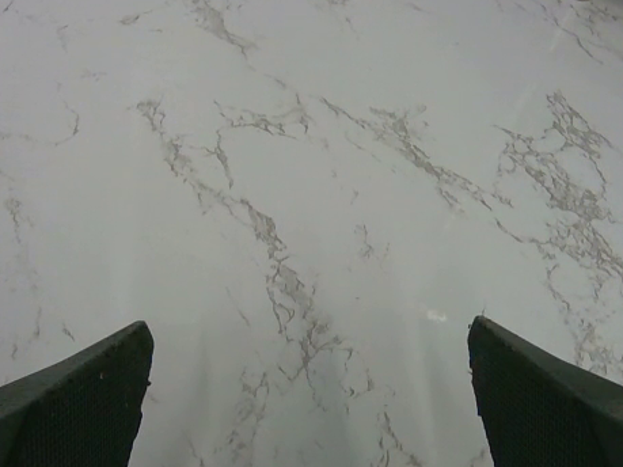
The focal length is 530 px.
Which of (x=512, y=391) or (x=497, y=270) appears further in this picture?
(x=497, y=270)

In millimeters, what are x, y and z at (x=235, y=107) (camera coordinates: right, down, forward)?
(-42, -68, 295)

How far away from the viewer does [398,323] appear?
9.19 inches

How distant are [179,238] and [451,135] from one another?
158mm

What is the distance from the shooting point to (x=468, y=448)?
20.7 centimetres

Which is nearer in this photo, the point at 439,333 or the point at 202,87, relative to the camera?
the point at 439,333

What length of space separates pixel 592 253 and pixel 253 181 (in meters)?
0.17

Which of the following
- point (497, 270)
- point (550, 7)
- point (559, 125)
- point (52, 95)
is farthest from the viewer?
point (550, 7)

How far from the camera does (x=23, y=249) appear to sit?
9.37 inches

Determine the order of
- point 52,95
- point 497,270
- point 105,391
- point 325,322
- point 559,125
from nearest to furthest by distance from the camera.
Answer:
point 105,391, point 325,322, point 497,270, point 52,95, point 559,125

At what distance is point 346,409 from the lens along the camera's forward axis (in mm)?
211

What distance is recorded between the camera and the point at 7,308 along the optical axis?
22.2cm

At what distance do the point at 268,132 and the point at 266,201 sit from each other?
1.79 inches

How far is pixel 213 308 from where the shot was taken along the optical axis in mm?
230

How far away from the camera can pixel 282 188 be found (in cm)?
26.9

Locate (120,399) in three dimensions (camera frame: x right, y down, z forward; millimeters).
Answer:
(-46, 40, 124)

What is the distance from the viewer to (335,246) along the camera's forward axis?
253 mm

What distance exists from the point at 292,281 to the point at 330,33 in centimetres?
17.5

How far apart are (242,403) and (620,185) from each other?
9.16 inches

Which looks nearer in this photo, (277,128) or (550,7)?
(277,128)

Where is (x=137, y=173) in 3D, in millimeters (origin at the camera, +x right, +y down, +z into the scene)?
(-86, -30, 266)

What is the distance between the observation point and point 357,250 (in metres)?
0.25

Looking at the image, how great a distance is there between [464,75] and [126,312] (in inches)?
9.32
